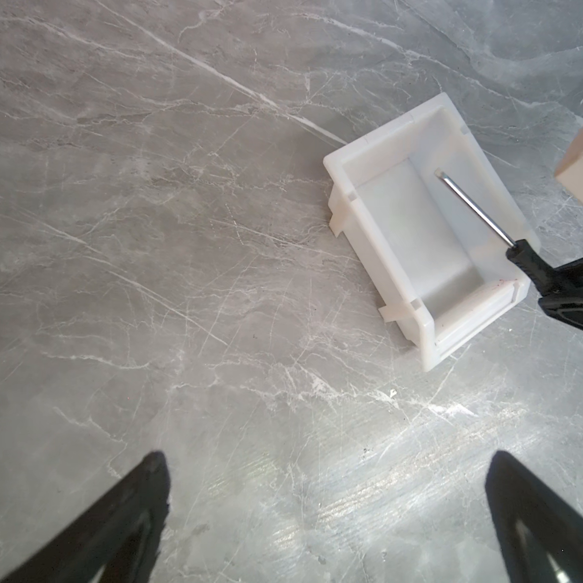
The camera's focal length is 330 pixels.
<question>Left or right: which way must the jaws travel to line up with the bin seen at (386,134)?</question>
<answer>right</answer>
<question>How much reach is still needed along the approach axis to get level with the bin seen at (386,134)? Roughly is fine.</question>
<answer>roughly 22 cm</answer>
